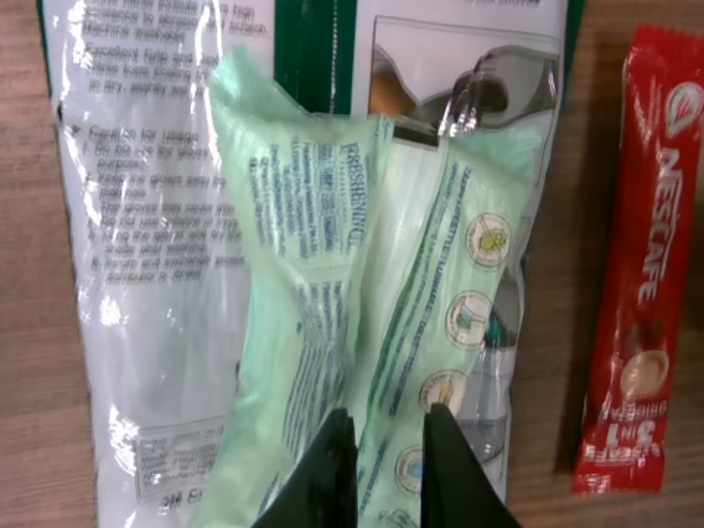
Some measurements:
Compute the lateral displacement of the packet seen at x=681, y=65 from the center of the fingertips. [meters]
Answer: Looks like 0.083 meters to the right.
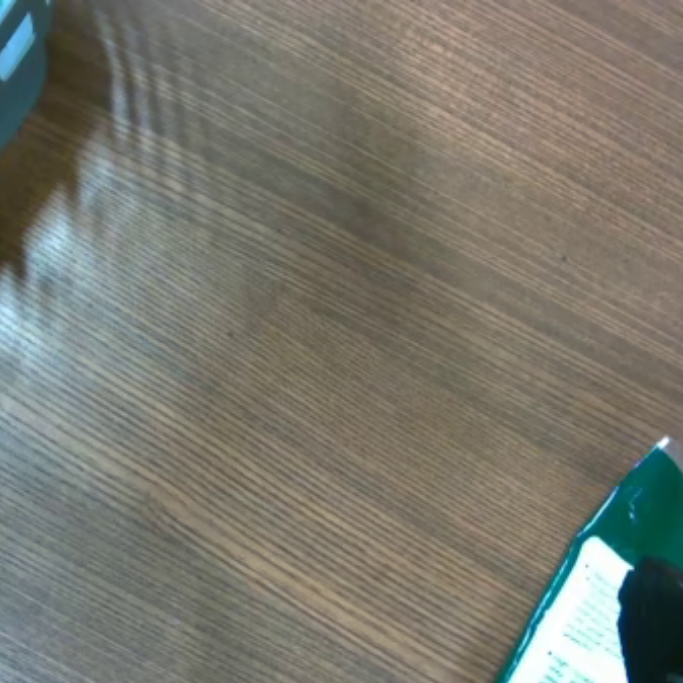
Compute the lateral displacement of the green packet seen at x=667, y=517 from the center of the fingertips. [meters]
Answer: Looks like 0.149 meters to the right.
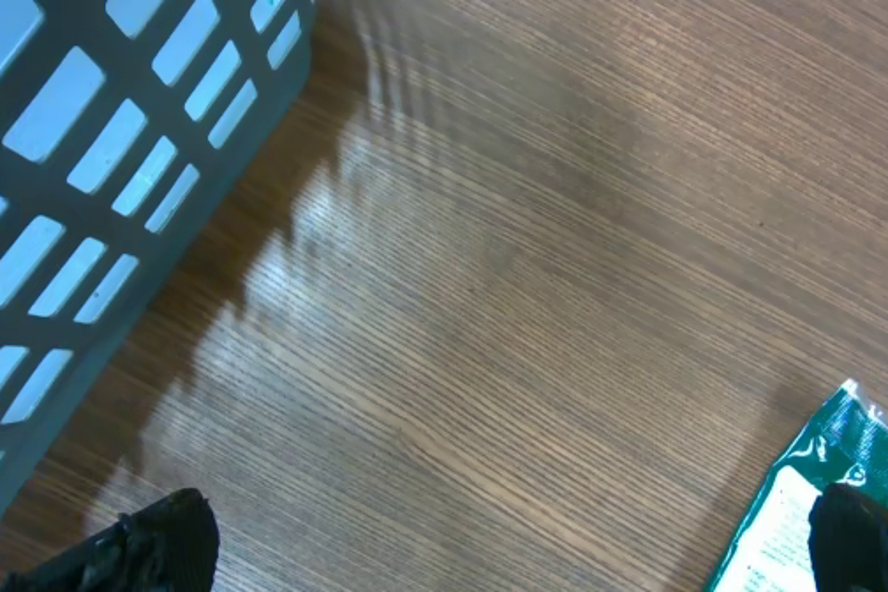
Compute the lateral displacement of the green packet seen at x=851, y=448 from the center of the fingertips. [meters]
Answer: Looks like 0.148 meters to the right.
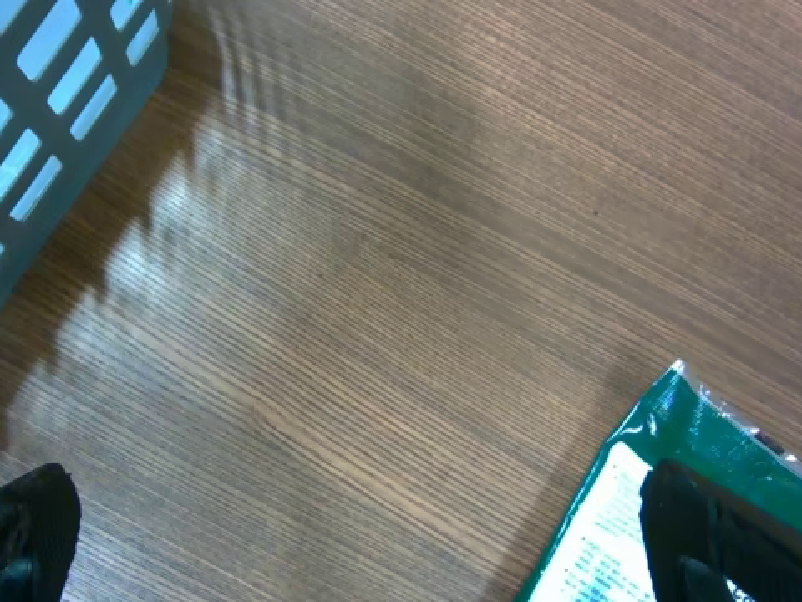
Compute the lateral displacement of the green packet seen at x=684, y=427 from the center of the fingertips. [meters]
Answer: Looks like 0.150 meters to the right.
